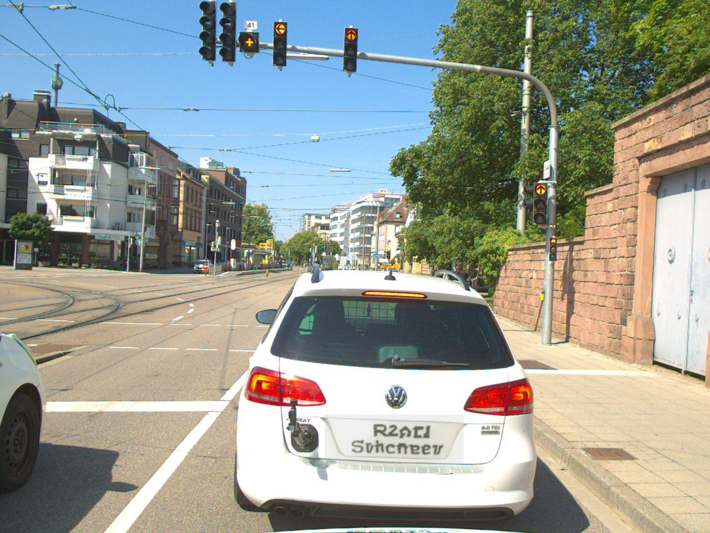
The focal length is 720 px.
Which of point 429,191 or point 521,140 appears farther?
point 429,191

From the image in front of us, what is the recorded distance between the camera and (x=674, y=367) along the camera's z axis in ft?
35.5

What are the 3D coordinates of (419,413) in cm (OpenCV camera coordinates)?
(32, 70, 357)

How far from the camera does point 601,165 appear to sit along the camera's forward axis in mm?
20379

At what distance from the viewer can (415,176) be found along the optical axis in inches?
1102

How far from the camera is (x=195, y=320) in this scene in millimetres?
18161

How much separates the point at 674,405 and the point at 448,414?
513cm

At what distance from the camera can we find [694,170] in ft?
34.0

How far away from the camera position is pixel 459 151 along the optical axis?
991 inches

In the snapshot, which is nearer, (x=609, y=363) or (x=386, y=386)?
(x=386, y=386)

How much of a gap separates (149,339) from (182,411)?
22.7 feet

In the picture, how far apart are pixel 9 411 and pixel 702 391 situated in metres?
7.60

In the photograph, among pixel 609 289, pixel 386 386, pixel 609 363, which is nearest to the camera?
pixel 386 386

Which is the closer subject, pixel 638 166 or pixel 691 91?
pixel 691 91

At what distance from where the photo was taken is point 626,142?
40.2ft

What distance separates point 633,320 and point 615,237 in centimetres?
164

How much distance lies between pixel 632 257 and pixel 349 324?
9.17 metres

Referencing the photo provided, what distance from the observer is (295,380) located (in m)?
4.33

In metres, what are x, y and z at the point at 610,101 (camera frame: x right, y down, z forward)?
(8.21, -5.05, 22.87)

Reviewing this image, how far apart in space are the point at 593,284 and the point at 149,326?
373 inches

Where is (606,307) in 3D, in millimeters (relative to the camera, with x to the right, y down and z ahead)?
(4605, 717, 13053)

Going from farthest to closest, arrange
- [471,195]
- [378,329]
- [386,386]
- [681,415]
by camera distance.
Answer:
[471,195] > [681,415] > [378,329] > [386,386]

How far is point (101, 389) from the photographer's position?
27.2ft
